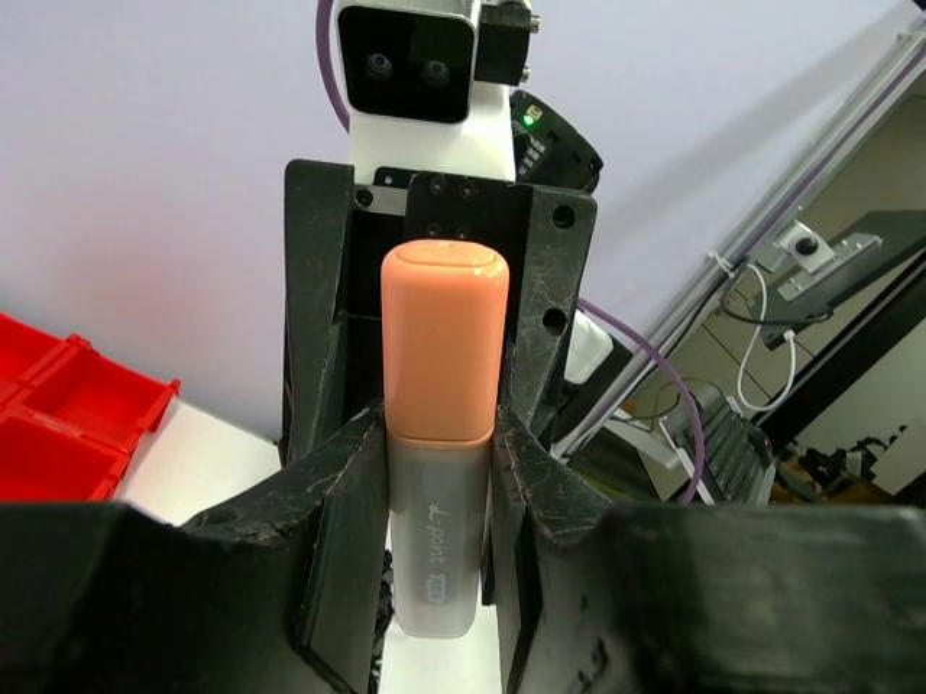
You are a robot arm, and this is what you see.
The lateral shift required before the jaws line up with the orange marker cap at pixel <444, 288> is 0.3 cm to the right.
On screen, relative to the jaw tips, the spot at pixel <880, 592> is lower.
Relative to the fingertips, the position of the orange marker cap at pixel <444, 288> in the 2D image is higher.
